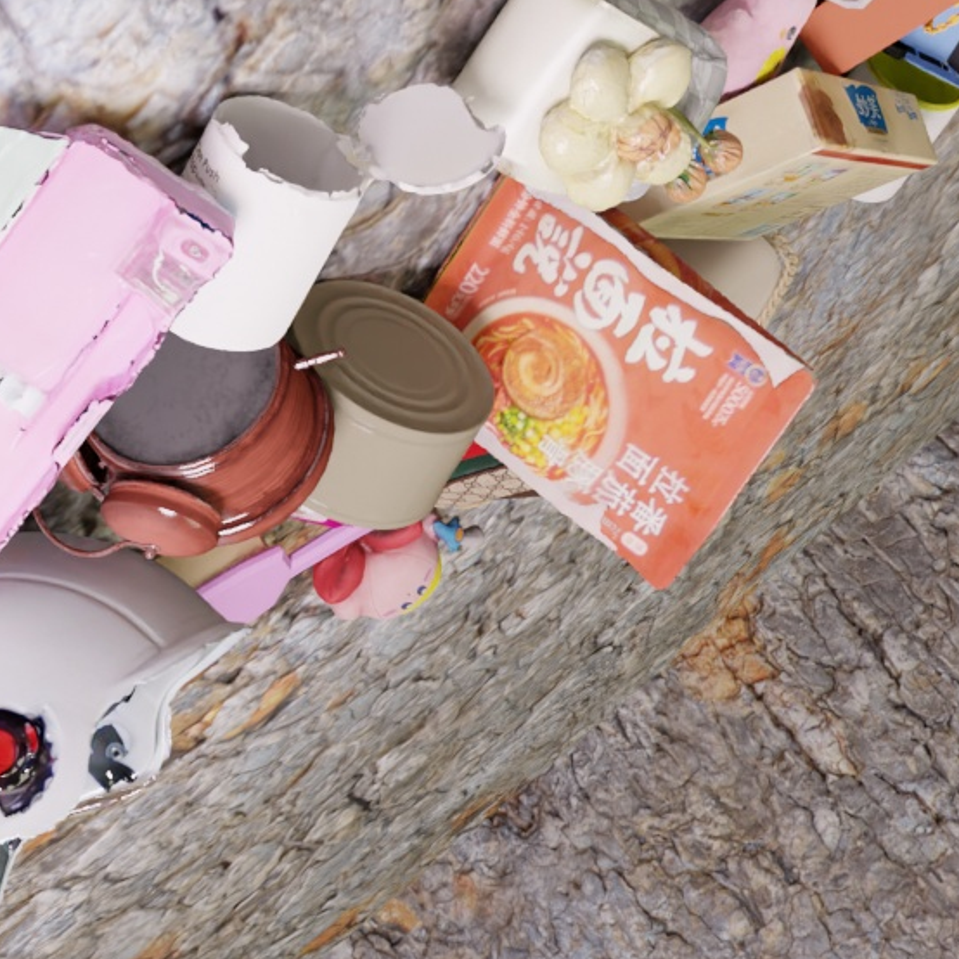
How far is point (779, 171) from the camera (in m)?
1.02
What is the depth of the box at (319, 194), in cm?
73.3
